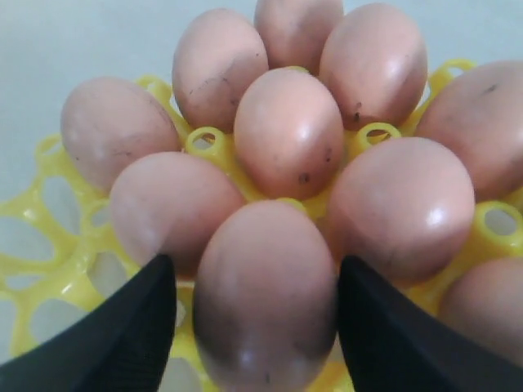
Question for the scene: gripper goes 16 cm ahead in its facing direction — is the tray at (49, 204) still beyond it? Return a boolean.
false
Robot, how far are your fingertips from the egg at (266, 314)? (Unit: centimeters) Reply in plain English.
Close to 2.5 cm.
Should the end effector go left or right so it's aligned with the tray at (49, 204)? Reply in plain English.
Left, that's it.
